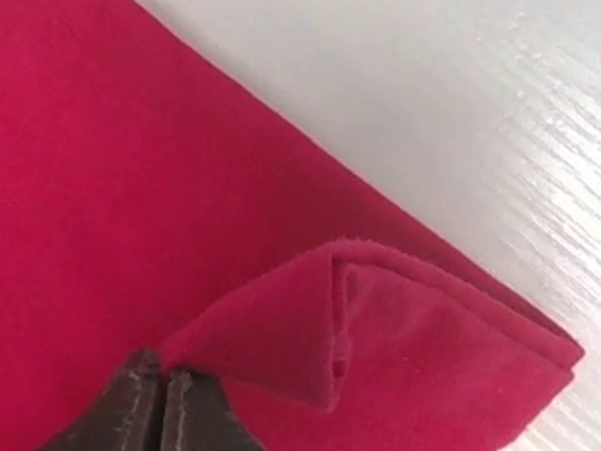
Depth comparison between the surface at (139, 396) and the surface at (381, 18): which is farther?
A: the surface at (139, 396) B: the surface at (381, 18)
B
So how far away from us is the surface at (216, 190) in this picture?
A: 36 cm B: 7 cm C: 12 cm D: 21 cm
D
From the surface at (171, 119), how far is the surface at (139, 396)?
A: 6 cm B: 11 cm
B
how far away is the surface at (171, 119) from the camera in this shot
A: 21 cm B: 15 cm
A
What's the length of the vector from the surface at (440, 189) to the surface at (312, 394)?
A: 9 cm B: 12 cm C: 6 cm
C
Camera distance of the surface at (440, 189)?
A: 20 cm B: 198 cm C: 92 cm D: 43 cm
A
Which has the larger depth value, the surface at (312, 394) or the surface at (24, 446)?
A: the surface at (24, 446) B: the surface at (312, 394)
A
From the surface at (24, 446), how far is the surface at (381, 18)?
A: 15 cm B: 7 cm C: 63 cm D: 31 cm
A
